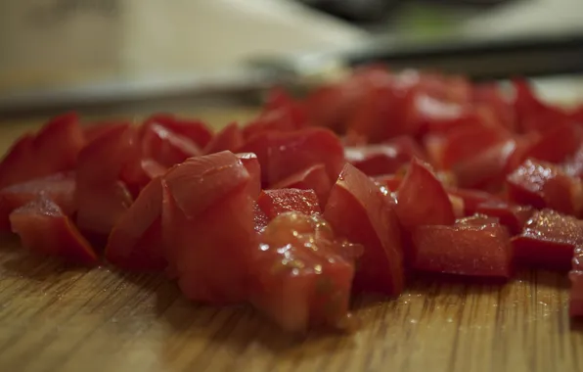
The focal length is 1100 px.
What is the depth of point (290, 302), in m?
0.17
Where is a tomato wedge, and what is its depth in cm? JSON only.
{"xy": [205, 226], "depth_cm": 17.8}
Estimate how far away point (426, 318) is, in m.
0.18
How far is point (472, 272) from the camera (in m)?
0.19
